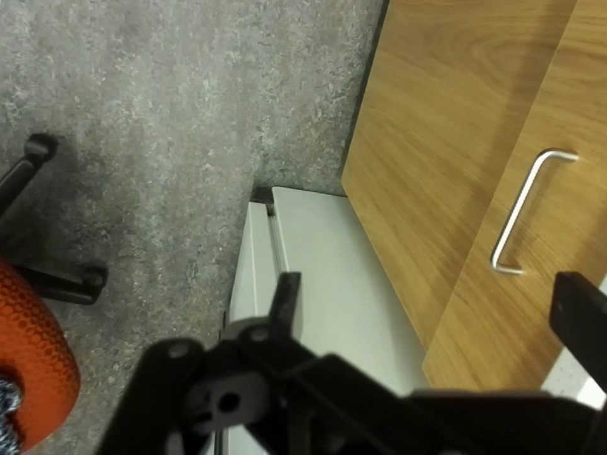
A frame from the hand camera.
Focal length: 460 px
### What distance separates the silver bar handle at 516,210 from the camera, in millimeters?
about 360 millimeters

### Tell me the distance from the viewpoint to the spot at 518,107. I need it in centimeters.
about 43.3 centimeters

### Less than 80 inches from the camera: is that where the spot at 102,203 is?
yep

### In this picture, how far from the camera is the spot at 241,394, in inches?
about 4.6 inches

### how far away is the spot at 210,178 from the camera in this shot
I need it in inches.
about 45.1 inches

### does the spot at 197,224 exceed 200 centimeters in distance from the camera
nope

